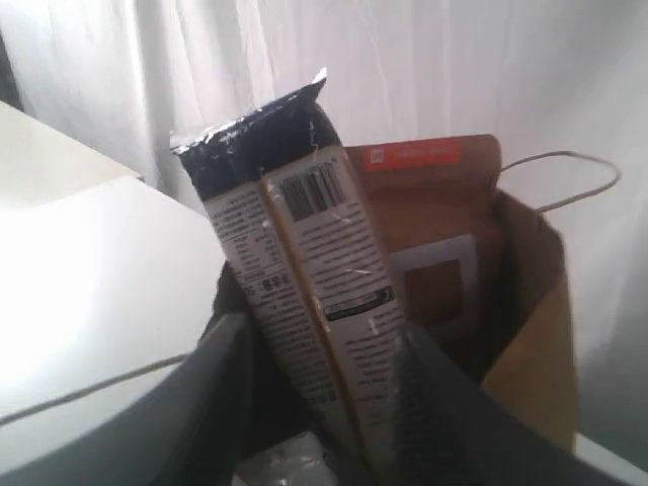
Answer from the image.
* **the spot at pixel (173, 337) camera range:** 0.620 meters.
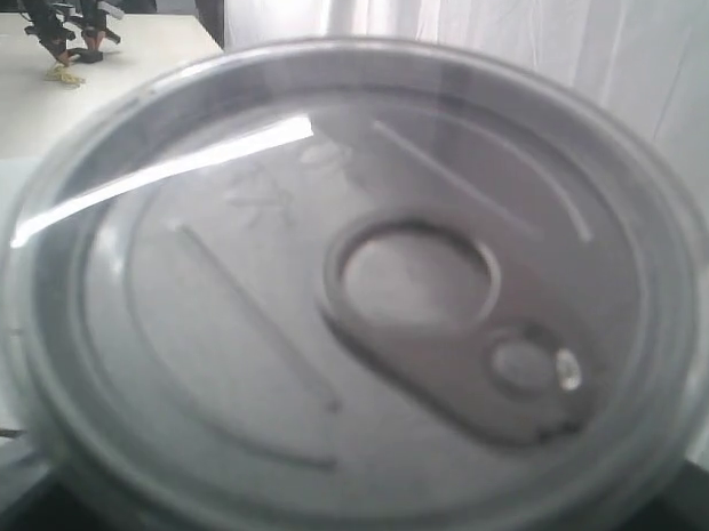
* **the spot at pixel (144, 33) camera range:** 2.044 meters.
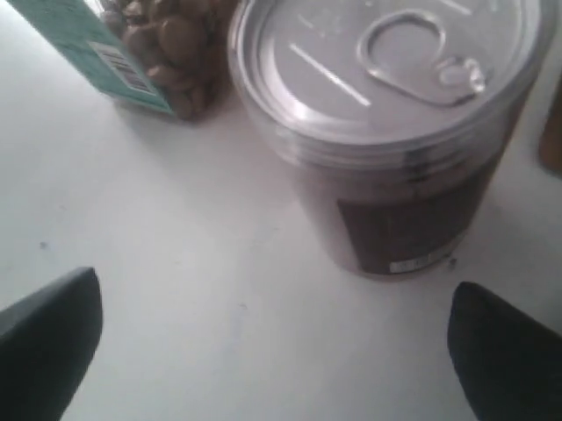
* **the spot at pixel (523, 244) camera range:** 0.192 meters.
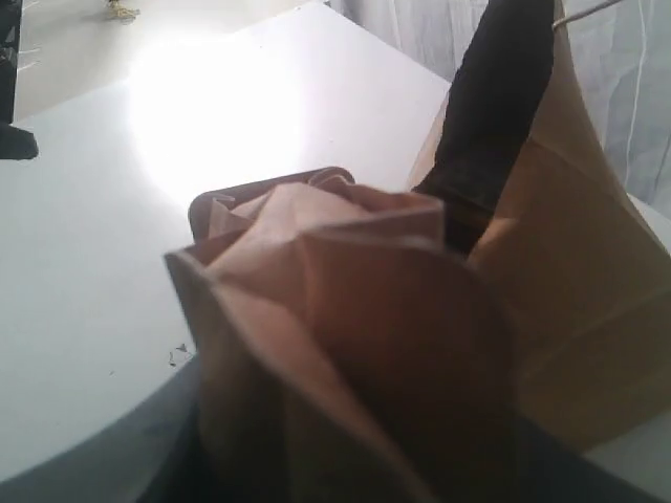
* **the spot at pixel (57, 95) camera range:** 1.069 meters.
